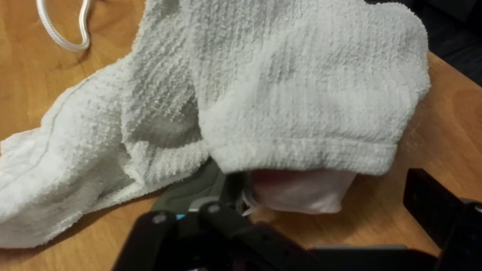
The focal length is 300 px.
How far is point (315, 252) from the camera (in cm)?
9.2
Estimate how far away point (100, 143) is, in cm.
18.2
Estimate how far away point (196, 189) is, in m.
0.19
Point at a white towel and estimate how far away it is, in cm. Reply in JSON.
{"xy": [296, 60], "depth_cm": 14.5}
